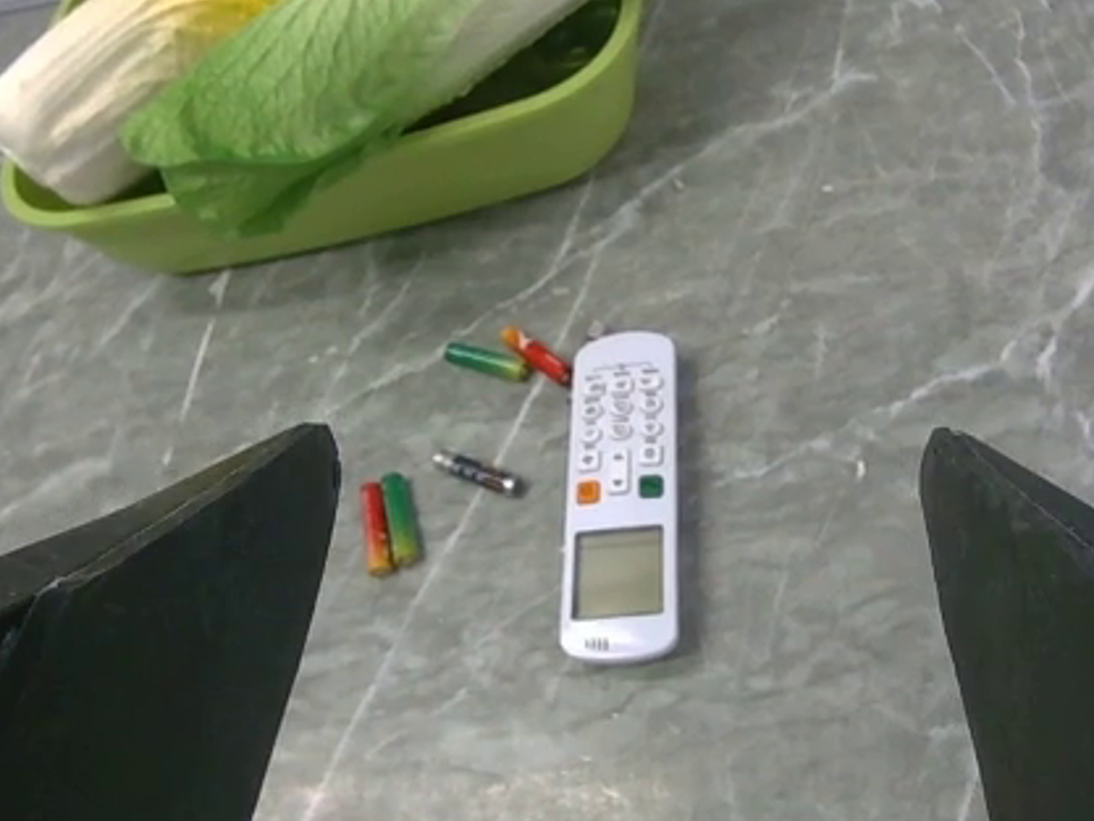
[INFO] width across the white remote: 4.5 centimeters
